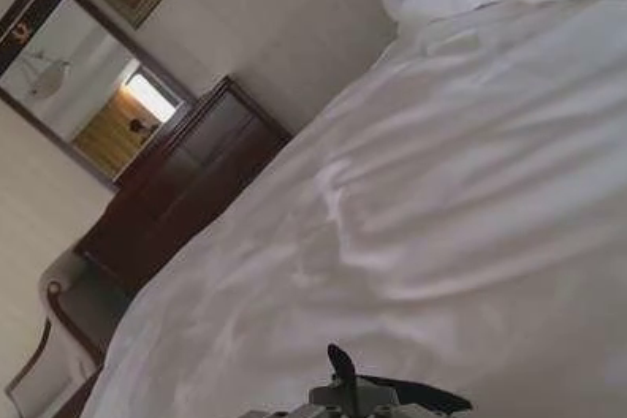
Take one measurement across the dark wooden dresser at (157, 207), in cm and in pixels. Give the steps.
Actual size ~ 113.7 cm
Opposite edges: (100, 268), (255, 105)
Apparent size = sqrt((255 - 100)**2 + (268 - 105)**2) = 225 px
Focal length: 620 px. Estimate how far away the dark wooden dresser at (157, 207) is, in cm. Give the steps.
Depth = focal length * actual size / apparent size = 620 * 113.7 / 225 = 313.3 cm
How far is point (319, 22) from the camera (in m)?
3.312
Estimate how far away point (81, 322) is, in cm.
298.1
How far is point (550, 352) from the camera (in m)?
0.306
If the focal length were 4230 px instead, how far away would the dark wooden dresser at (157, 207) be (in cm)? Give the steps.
Depth = focal length * actual size / apparent size = 4230 * 113.7 / 225 = 2137.6 cm
